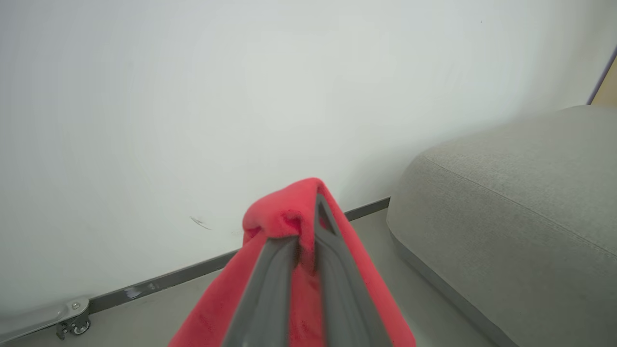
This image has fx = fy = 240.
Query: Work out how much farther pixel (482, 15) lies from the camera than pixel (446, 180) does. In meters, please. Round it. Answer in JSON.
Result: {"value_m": 0.17}
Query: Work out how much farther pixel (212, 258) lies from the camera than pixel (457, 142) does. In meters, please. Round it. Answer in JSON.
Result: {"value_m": 0.12}
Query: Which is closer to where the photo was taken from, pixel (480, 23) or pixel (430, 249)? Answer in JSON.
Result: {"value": "pixel (430, 249)"}
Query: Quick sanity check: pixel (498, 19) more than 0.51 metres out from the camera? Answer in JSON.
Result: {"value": true}
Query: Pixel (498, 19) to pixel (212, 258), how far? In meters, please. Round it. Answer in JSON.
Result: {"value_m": 1.11}
